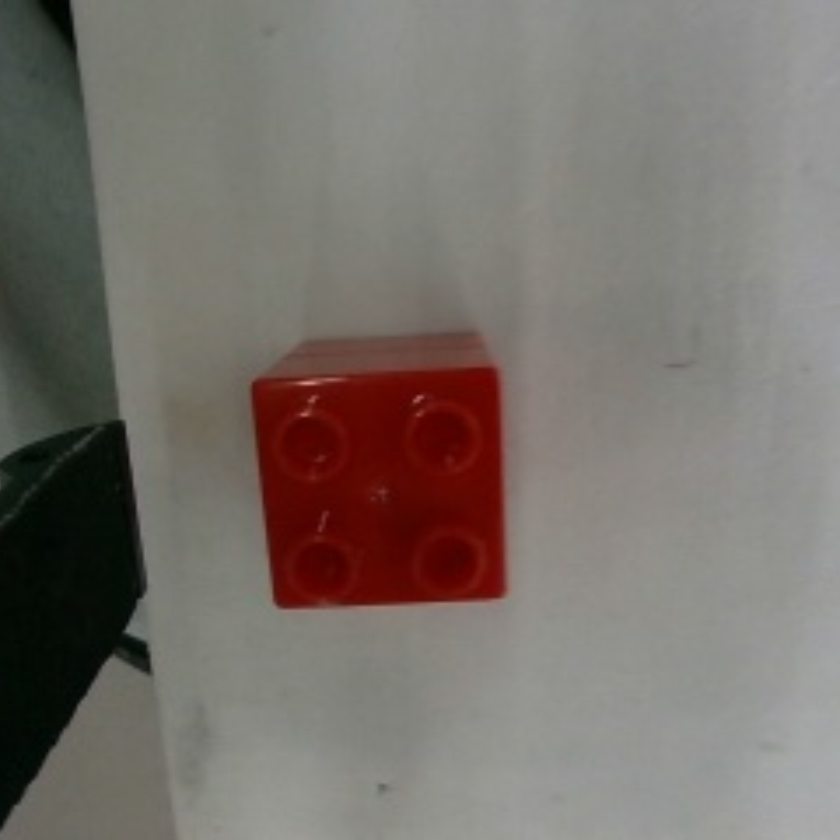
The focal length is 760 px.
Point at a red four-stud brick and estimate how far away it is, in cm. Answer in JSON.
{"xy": [379, 470], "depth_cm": 9.7}
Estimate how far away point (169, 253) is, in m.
0.128
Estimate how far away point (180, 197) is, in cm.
12.6
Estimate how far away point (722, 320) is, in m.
0.133
